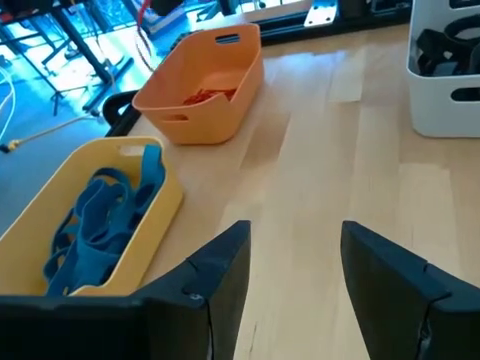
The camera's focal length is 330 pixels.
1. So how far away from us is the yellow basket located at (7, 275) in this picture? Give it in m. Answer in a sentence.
The yellow basket located at (7, 275) appears at a camera distance of 0.33m.
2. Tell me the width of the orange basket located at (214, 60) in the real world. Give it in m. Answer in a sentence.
The true width of the orange basket located at (214, 60) is 0.22m.
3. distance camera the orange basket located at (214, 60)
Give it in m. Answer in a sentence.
Along the camera's viewing axis, the orange basket located at (214, 60) is 0.56m out.
